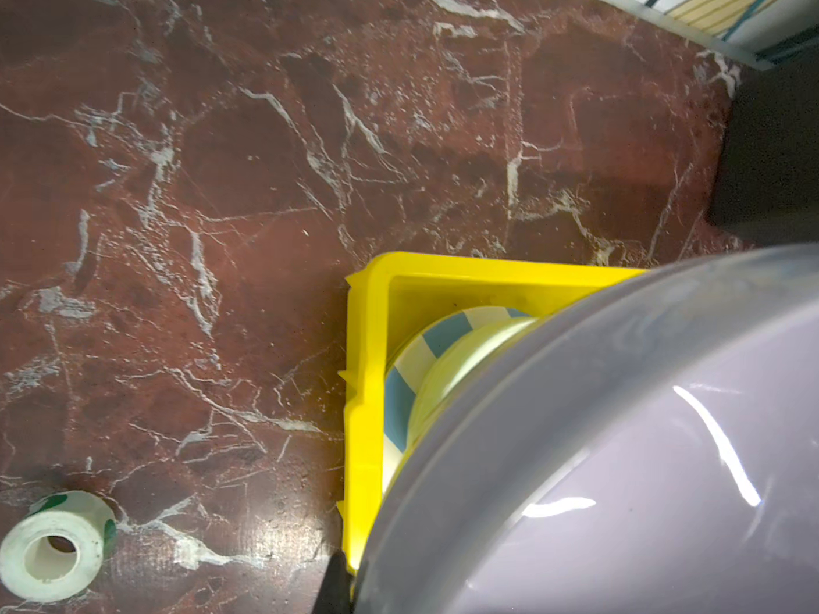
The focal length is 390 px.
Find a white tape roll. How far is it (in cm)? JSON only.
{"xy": [54, 548], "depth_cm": 24.8}
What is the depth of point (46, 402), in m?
0.252
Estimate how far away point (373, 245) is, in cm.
30.7
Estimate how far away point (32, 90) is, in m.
0.235
